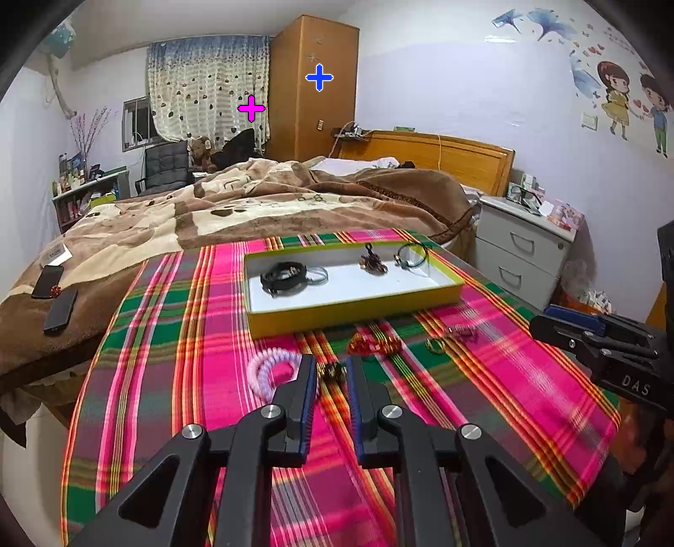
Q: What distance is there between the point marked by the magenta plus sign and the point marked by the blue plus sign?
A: roughly 88.1 cm
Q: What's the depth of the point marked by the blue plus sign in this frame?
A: I'd say 156.6 cm.
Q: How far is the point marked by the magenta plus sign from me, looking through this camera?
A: 205.1 cm or so.
